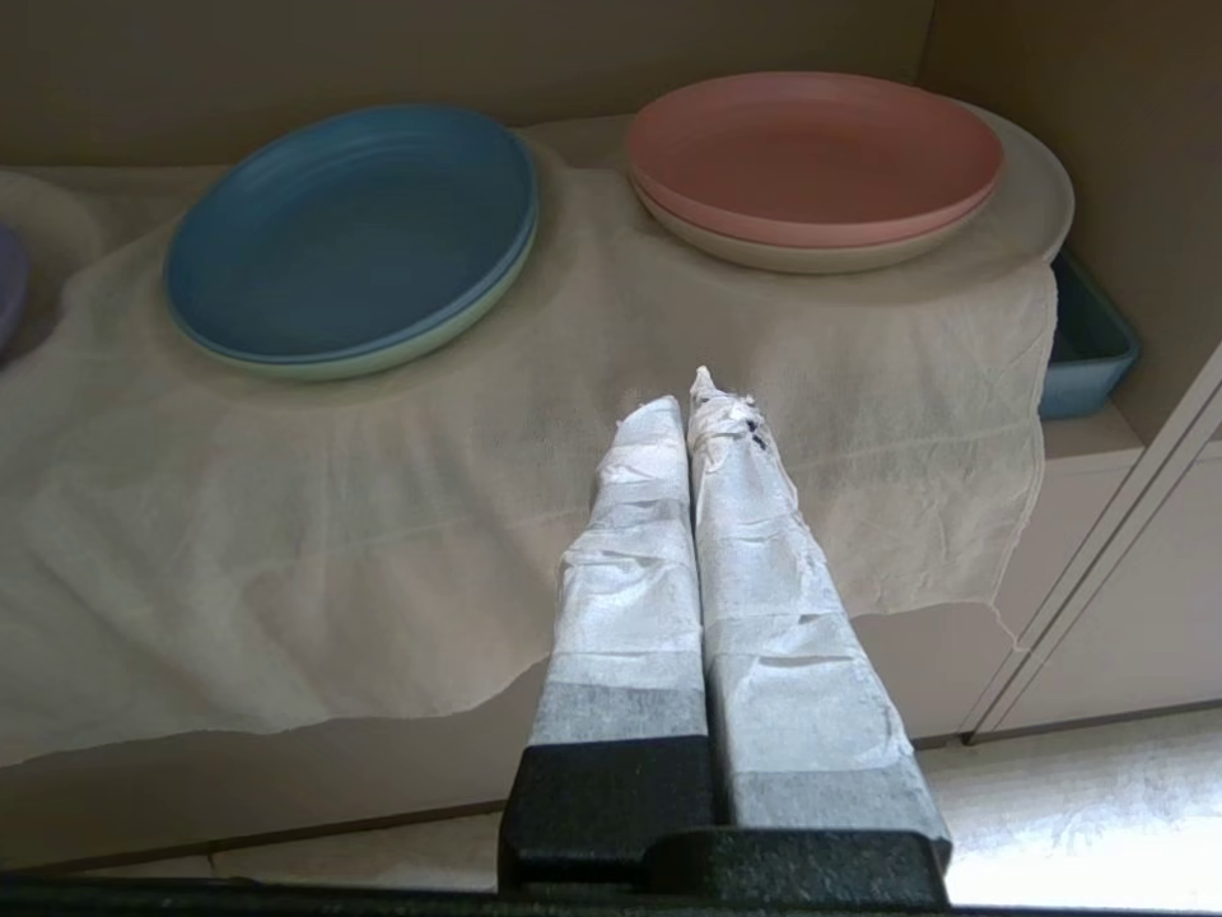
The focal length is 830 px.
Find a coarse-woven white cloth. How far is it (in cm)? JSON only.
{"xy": [164, 545], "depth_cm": 36.8}
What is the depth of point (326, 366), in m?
0.352
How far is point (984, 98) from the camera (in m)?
0.512
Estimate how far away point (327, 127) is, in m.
0.459
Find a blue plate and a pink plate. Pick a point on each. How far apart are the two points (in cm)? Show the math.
Blue plate: at (357, 233), depth ≈ 43.2 cm
Pink plate: at (803, 161), depth ≈ 45.3 cm
Difference in the image plane ≈ 24.4 cm
Depth difference = 45.3 − 43.2 = 2.1 cm
Distance = √(difference in the image plane² + depth difference²) = √(24.4² + 2.1²) = 24.5 cm
